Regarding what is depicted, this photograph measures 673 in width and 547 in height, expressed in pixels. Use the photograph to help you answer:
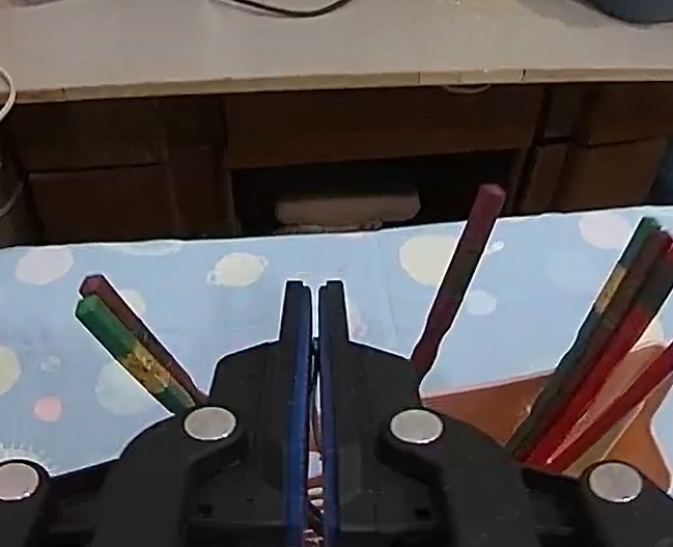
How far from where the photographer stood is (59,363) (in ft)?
1.317

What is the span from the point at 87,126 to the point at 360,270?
1.465 ft

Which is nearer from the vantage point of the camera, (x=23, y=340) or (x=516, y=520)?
(x=516, y=520)

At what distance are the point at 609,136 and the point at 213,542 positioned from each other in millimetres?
914

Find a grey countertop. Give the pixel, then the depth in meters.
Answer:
(418, 51), 0.632 meters

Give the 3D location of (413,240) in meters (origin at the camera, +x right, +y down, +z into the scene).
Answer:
(0.059, -0.025, 0.491)

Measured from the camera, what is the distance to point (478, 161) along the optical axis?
100.4 cm

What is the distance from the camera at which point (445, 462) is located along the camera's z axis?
8.0cm

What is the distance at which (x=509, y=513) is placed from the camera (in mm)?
70

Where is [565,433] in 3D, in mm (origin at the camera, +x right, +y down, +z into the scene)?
(89, 66, 237)

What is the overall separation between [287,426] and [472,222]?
0.429 feet

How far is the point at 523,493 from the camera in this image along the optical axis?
0.240 ft

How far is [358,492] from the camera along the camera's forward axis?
0.081 meters

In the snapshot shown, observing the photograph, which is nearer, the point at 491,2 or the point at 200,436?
the point at 200,436

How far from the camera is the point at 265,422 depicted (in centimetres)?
8.8

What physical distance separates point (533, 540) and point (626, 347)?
0.169 m

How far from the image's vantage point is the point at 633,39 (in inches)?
27.19

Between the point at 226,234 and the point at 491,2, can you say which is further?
the point at 226,234
